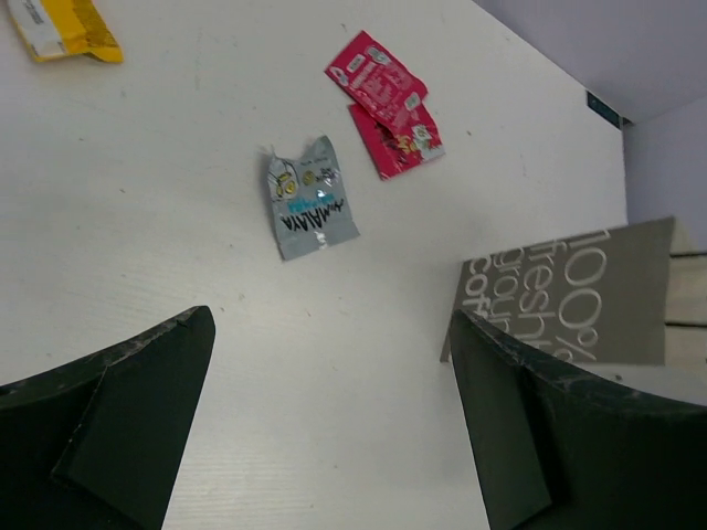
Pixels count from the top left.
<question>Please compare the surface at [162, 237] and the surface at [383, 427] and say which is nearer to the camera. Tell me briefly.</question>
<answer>Closer: the surface at [162, 237]</answer>
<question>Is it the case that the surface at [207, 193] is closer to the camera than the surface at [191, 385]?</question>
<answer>no</answer>
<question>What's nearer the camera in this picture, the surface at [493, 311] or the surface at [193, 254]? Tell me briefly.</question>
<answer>Pretty sure it's the surface at [193, 254].</answer>
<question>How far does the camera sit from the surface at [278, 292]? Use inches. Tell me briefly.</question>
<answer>It's roughly 15.5 inches from the lens.</answer>
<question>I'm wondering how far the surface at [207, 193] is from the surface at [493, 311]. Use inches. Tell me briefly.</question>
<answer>Looks like 11.7 inches.</answer>
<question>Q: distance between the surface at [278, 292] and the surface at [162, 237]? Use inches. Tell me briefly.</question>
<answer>I'd say 4.3 inches.</answer>
